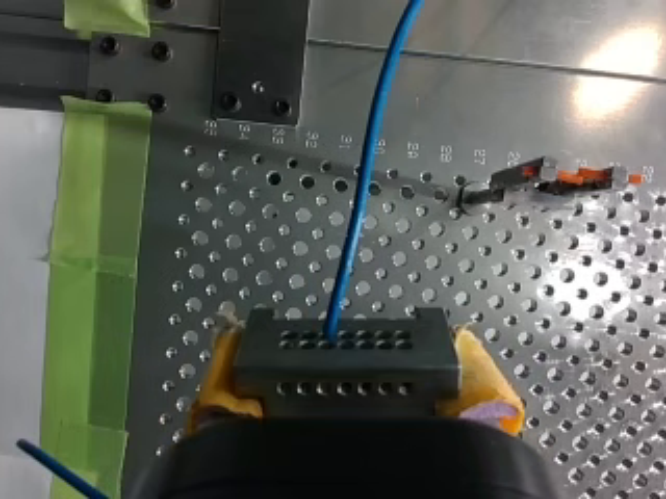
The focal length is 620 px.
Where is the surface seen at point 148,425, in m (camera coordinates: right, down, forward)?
(-0.111, 0.106, 0.375)

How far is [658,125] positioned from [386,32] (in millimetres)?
171

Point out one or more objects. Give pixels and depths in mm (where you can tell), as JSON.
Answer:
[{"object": "connector", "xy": [346, 350]}, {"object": "clip", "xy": [567, 177], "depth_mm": 216}]

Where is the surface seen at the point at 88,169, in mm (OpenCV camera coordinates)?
(-143, -47, 370)

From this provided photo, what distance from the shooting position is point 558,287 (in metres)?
0.376

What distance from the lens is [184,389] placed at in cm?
37.5

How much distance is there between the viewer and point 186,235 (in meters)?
0.372

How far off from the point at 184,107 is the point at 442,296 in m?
0.189

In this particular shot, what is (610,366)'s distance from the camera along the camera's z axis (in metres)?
0.378

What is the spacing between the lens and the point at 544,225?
0.375 metres

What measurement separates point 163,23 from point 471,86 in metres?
0.183

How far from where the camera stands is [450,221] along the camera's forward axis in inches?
14.71

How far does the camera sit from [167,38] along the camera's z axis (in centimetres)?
36.8

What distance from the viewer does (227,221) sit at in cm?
37.2
